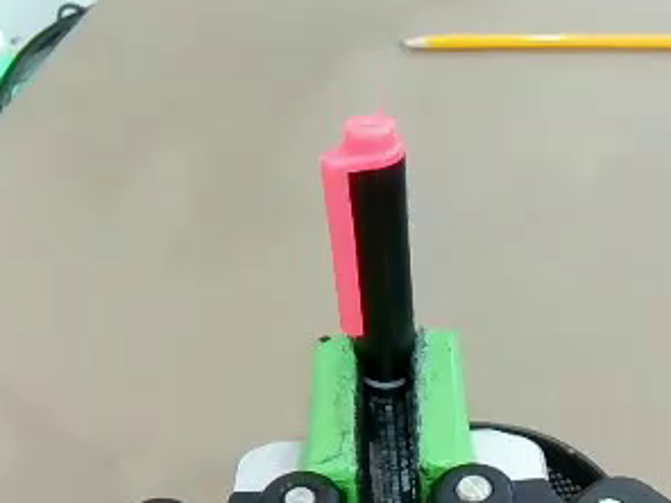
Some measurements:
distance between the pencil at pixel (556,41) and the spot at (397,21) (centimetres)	9.7
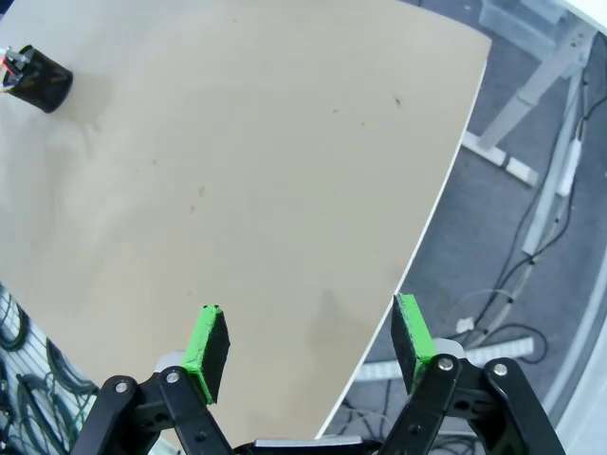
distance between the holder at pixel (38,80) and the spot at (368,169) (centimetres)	48.5
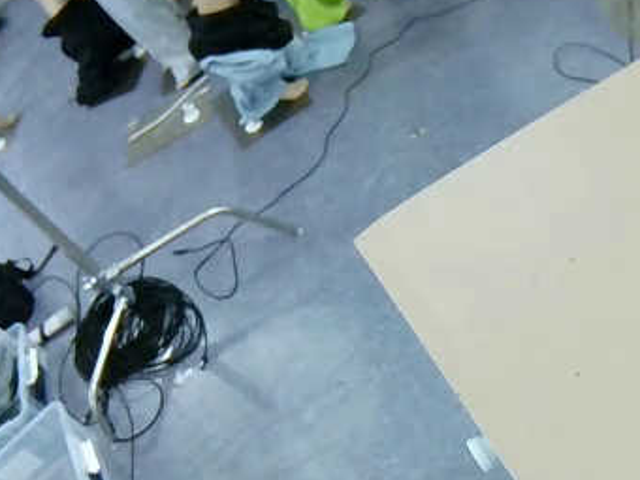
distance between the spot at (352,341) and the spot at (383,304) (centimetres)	12.0
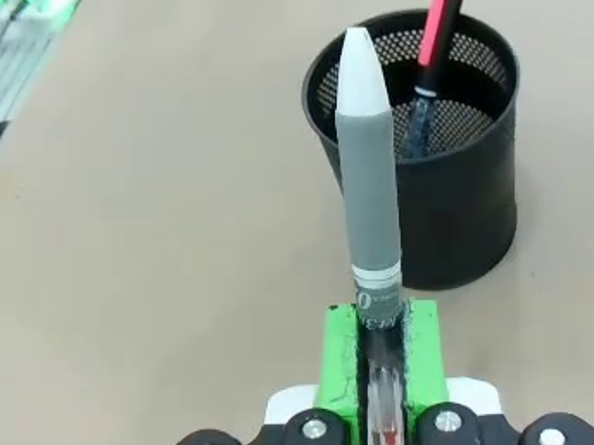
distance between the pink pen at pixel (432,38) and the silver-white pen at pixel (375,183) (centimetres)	13.1
